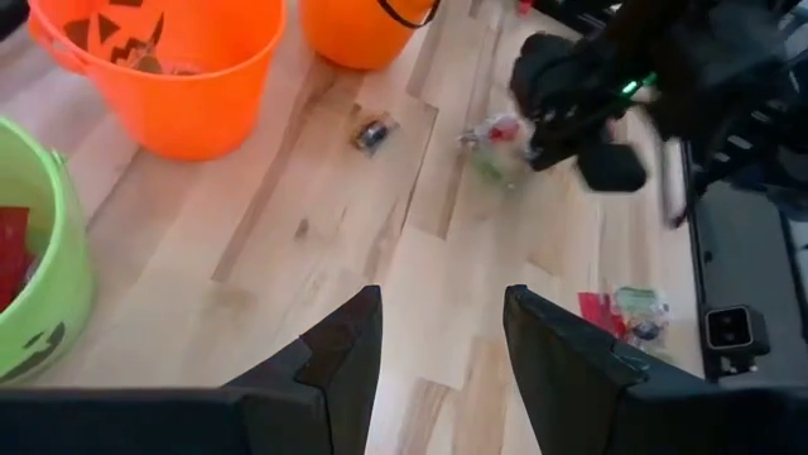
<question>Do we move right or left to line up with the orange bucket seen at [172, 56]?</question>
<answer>Looks like left.</answer>
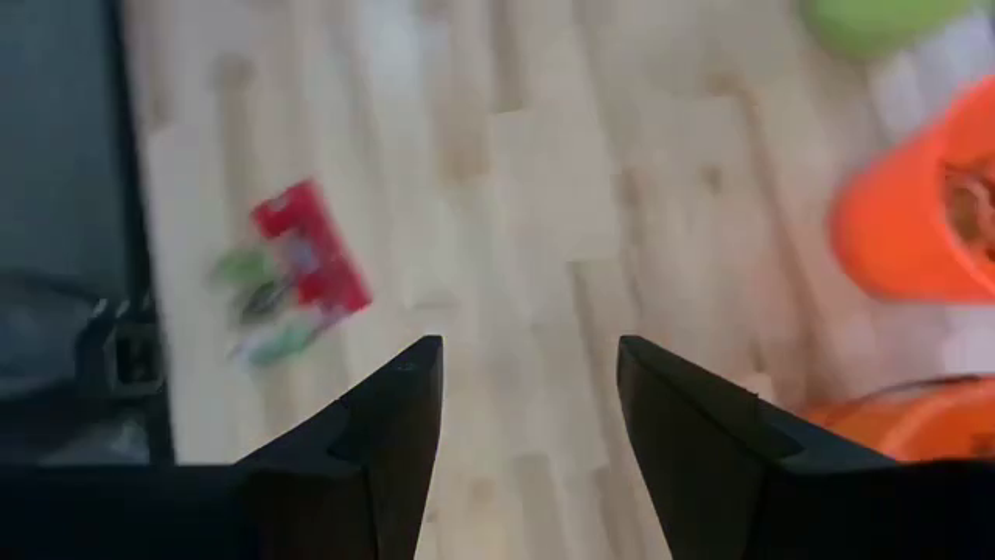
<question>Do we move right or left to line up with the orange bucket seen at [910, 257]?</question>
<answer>Looks like right.</answer>
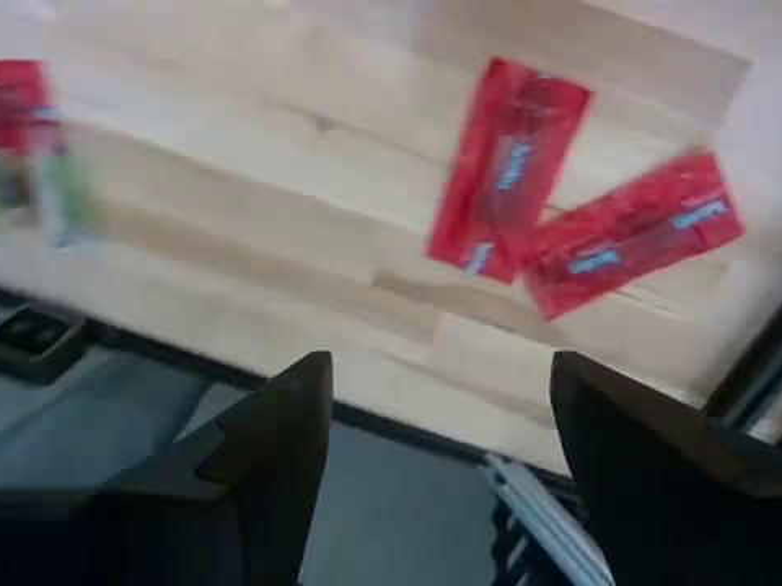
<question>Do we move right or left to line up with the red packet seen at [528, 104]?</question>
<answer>Looks like right.</answer>
